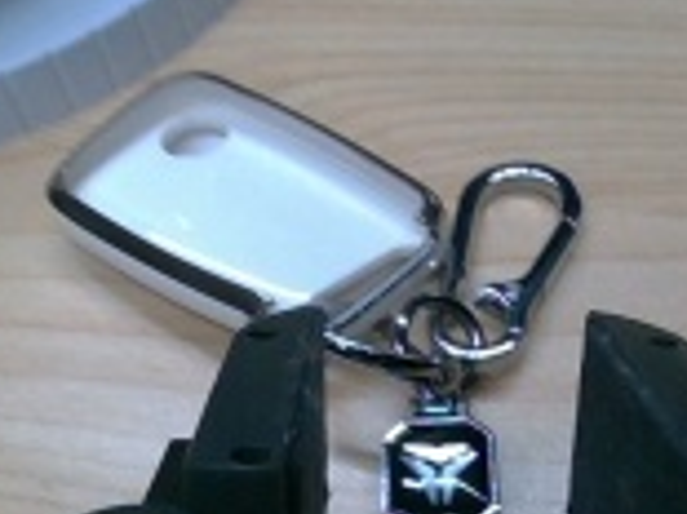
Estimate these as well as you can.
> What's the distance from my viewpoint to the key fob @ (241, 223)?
It's roughly 16.3 centimeters from the lens.
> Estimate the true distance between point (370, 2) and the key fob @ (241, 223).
The distance is about 7.9 centimeters.
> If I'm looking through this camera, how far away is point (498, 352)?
Around 15.2 centimeters.
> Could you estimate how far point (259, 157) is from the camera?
Its depth is about 17.2 centimeters.
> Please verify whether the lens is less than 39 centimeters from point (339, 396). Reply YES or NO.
YES.
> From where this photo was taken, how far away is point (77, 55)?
Approximately 20.1 centimeters.
